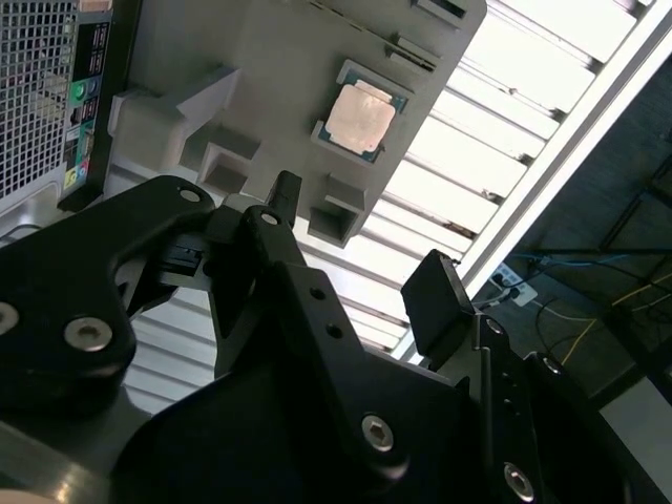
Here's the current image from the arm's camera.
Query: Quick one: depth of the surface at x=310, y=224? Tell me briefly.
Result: Approximately 0.341 metres.
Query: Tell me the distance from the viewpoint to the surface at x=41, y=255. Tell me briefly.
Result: Estimated at 0.068 metres.
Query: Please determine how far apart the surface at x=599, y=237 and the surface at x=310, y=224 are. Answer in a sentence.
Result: I get 1.280 metres.
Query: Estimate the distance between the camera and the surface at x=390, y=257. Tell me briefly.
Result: Around 0.395 metres.
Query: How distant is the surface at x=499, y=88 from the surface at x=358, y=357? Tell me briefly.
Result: Estimated: 0.304 metres.
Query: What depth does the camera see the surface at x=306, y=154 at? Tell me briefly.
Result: 0.338 metres from the camera.
